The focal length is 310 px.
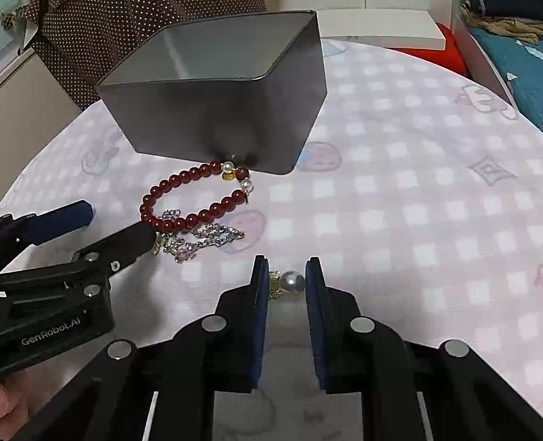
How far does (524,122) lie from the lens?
0.537ft

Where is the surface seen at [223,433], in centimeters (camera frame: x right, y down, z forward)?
(-2.3, 9.6, 11.3)

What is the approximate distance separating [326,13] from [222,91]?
1185mm

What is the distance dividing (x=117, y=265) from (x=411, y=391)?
13.0 centimetres

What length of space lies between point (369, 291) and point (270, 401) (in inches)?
2.67

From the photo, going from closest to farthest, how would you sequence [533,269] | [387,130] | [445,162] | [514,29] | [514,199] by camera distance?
[533,269]
[514,199]
[445,162]
[387,130]
[514,29]

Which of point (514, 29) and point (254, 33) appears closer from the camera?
point (254, 33)

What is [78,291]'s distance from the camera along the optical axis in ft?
0.330

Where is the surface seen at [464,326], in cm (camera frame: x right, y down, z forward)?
(8.6, 5.1, 11.4)

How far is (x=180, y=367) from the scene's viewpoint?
0.066 metres

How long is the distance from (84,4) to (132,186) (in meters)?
0.633

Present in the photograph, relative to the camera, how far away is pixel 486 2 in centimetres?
62.0

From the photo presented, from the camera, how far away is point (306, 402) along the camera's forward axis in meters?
0.116

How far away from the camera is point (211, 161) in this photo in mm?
196

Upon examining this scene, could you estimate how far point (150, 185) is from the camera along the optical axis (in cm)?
20.9

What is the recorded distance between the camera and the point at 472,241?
0.441ft

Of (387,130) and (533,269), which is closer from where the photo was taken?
(533,269)
